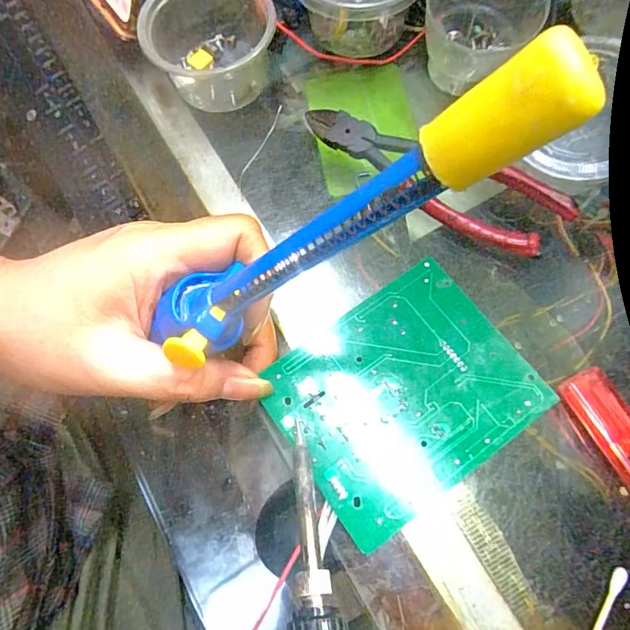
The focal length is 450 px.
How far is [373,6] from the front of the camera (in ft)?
0.83

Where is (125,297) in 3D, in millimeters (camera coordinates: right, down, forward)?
(-77, -7, 181)

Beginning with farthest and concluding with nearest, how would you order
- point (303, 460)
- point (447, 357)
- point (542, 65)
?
point (447, 357), point (303, 460), point (542, 65)

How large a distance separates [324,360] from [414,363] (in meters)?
0.04

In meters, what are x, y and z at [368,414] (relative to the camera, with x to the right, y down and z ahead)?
(0.025, 0.046, 0.205)

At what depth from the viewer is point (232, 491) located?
1.088ft

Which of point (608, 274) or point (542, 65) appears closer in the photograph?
point (542, 65)

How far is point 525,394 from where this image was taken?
0.21 m

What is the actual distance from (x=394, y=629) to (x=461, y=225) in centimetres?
19.9

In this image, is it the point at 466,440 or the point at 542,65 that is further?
the point at 466,440

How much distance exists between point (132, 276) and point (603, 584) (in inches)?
9.56

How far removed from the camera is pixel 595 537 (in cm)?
20.4

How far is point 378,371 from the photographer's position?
213 millimetres

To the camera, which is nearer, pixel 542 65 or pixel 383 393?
pixel 542 65

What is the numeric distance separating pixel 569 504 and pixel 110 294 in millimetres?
226

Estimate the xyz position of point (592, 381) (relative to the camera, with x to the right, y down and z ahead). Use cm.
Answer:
(13.3, 3.2, 21.5)

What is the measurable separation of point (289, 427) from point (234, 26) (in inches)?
10.37

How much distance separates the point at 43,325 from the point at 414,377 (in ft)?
0.53

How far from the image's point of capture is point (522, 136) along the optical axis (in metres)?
0.09

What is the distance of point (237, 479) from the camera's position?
1.092ft

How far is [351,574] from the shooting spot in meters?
0.21

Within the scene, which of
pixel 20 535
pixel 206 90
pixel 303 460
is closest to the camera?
pixel 303 460

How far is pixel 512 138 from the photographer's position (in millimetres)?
94
